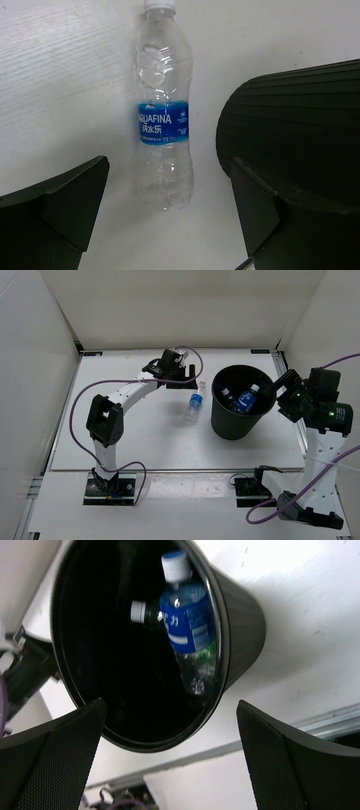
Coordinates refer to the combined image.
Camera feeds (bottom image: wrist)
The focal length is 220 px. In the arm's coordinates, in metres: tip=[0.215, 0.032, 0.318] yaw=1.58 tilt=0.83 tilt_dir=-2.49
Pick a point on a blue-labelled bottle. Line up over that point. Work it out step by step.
Blue-labelled bottle: at (188, 624)
Where the gripper would land: (269, 652)
Gap right in the picture: about -0.059 m
Gap up in the picture: about 0.050 m
Picture right, in the arm's axes = (cos(yaw), sin(yaw)) = (cos(1.58), sin(1.58)) = (-0.009, 1.000)
Picture up, in the arm's axes = (-sin(yaw), cos(yaw)) = (-1.000, -0.009)
Move = gap right * picture right + gap up * picture up = -0.059 * (-0.009, 1.000) + 0.050 * (-1.000, -0.009) = (-0.049, -0.059) m
Target = tip + move = (0.215, 0.032) + (-0.049, -0.059) = (0.166, -0.027) m
Distance to move = sqrt((-0.049)^2 + (-0.059)^2) = 0.077 m
Lined up before the move (within 0.02 m)? 0.077 >= 0.02, so no
